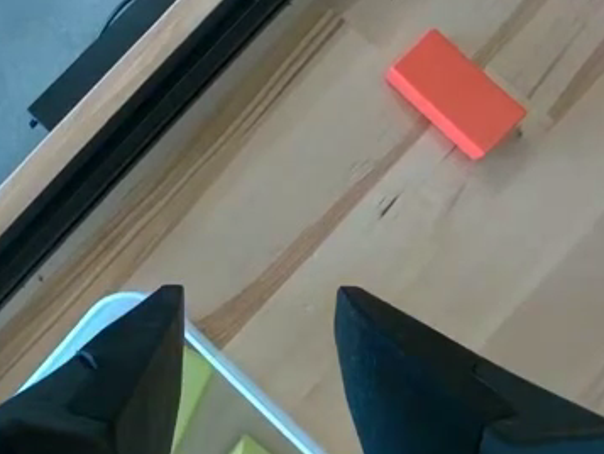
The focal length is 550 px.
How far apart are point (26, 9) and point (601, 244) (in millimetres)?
1240

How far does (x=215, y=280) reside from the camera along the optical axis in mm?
271

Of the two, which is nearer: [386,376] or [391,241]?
[386,376]

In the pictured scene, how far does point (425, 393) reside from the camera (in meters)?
0.07

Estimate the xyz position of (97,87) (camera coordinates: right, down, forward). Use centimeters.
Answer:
(-10.7, -7.3, 27.4)

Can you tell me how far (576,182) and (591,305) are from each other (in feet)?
0.20

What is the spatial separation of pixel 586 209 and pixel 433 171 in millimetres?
74

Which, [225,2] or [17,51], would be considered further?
[17,51]

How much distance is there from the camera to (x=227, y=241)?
273 millimetres

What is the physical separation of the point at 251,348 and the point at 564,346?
0.487 ft

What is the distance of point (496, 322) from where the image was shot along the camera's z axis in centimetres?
27.9

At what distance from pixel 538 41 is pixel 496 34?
0.069 ft

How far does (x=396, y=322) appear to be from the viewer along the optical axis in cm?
9.1

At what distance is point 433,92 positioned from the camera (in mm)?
272

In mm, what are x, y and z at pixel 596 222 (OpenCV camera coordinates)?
(140, -2, 287)

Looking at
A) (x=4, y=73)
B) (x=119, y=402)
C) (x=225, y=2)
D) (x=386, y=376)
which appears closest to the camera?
(x=119, y=402)

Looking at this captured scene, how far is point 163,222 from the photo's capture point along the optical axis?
27.1cm

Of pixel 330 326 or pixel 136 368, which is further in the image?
pixel 330 326

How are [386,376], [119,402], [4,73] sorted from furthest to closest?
[4,73]
[386,376]
[119,402]

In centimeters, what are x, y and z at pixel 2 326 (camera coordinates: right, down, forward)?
(-15.2, 5.1, 26.0)

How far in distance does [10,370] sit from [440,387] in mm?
254

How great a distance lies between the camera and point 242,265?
273 mm

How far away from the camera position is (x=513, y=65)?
11.46 inches
